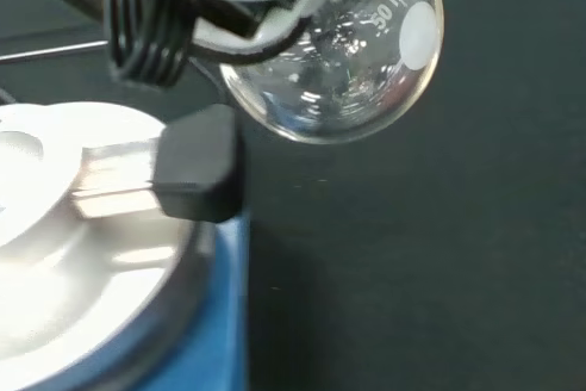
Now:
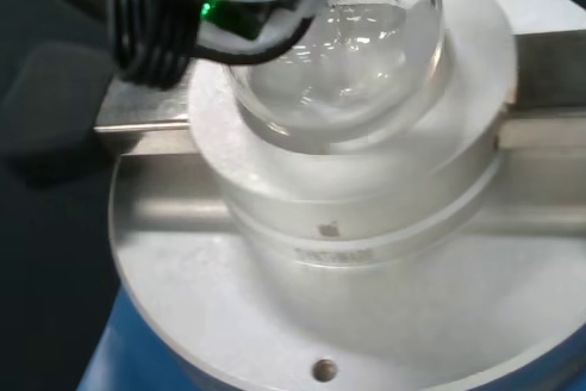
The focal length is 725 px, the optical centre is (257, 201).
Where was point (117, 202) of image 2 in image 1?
out of view
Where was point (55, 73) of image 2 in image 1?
out of view
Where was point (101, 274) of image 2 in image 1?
out of view
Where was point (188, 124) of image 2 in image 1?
out of view
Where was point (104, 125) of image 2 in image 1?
out of view
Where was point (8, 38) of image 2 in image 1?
out of view
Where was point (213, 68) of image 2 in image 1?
out of view
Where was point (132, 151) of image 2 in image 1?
out of view
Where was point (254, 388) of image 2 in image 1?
out of view
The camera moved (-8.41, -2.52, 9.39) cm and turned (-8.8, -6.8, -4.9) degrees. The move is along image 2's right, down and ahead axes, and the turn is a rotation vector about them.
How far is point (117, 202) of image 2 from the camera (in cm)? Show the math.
Same point in image 1: out of view, so can't triangulate
Depth by eye ≈ 20.4 cm
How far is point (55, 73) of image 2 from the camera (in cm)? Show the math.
Same point in image 1: out of view, so can't triangulate
Depth by eye ≈ 20.3 cm
